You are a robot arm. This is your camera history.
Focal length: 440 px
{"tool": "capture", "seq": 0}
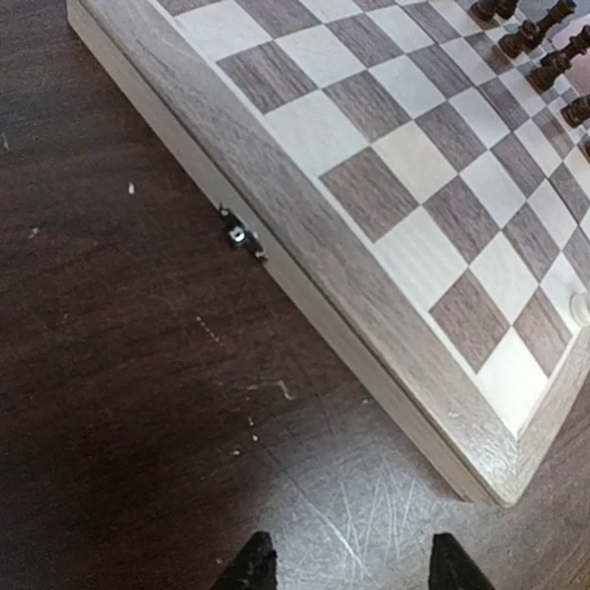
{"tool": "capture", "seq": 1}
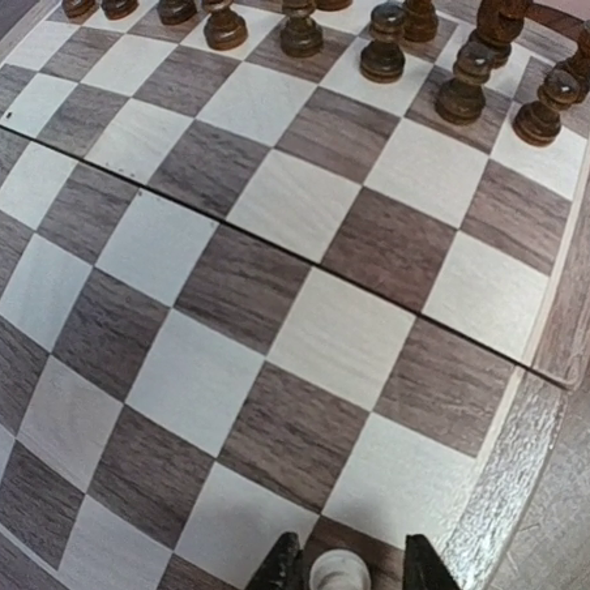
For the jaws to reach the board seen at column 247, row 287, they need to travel 3.0cm to the left, 4.8cm up and 4.7cm forward.
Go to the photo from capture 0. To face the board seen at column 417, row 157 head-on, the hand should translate 2.5cm to the right and 8.0cm up.
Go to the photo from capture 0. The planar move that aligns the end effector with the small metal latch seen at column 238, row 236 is 4.1cm to the left and 5.4cm up.
